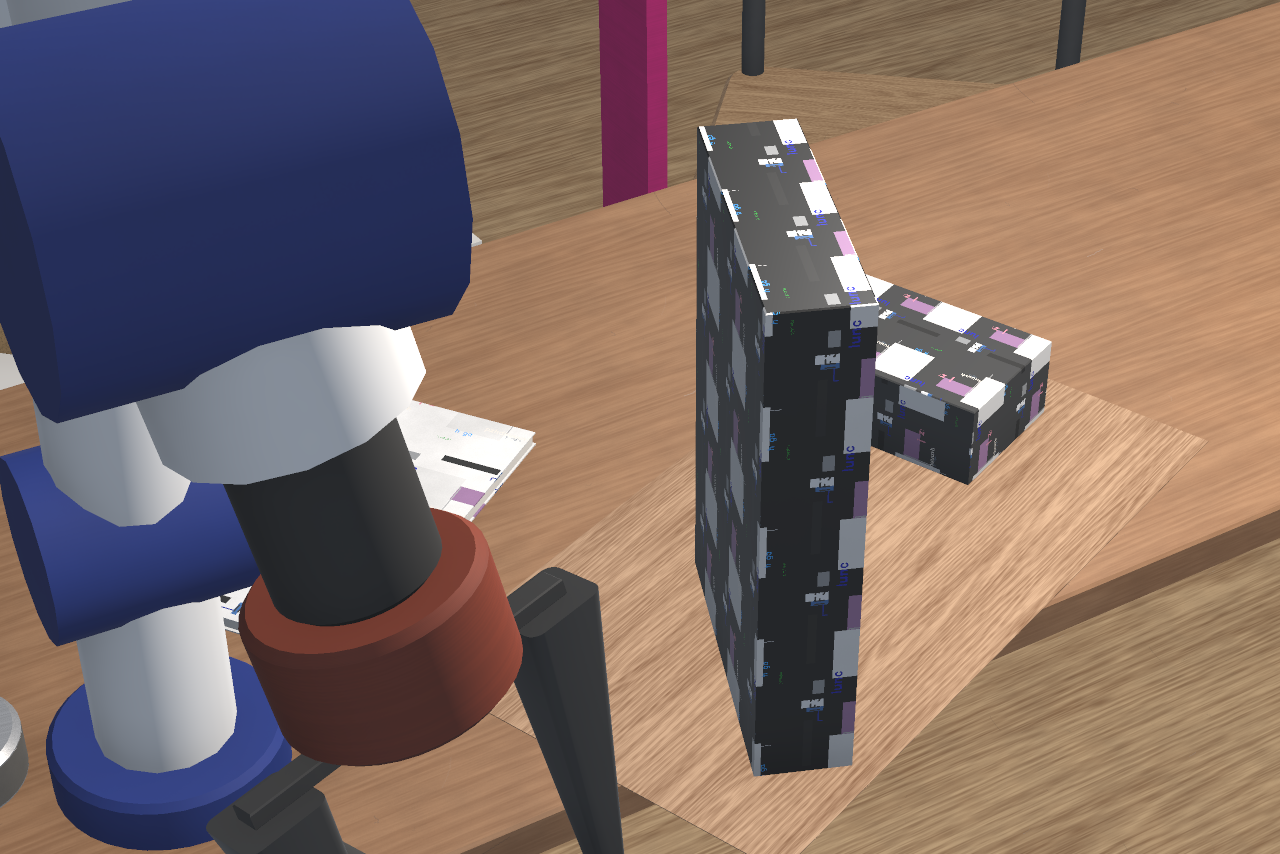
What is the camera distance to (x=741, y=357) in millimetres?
1220

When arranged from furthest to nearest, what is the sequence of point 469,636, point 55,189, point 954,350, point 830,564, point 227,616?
1. point 954,350
2. point 227,616
3. point 830,564
4. point 469,636
5. point 55,189

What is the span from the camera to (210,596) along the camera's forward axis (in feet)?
4.03

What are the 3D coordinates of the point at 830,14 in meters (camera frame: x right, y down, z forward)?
(0.329, -0.713, 4.077)

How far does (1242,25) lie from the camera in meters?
2.08

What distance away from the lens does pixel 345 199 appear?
585 millimetres

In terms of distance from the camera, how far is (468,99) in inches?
150.96

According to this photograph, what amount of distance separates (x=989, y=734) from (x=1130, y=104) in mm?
884

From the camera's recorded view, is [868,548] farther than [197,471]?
Yes

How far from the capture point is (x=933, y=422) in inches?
60.06

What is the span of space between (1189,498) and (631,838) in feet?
3.59

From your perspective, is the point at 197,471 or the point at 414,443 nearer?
the point at 197,471

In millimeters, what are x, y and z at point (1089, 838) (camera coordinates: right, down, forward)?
(471, 432, 2472)

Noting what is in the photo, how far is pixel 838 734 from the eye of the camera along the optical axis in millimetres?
1307

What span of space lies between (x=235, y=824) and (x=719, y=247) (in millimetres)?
633

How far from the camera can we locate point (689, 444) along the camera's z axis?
157.6cm

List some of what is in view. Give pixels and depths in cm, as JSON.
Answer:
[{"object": "box", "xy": [781, 441], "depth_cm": 118.4}]

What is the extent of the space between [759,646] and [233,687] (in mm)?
303
